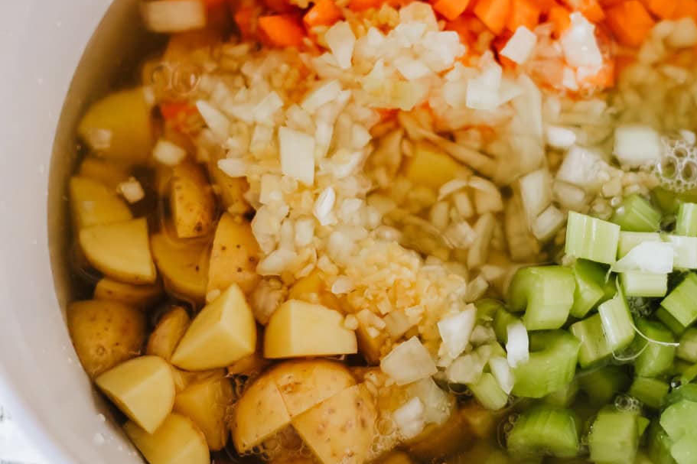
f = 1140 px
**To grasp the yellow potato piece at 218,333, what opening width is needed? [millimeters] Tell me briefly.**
Measured across, the yellow potato piece at 218,333 comes to 19 millimeters.

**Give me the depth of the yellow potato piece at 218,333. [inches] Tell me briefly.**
The yellow potato piece at 218,333 lies at roughly 13.9 inches from the camera.

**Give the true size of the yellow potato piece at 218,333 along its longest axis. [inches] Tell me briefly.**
Taking its longest dimension, the yellow potato piece at 218,333 measures about 1.1 inches.

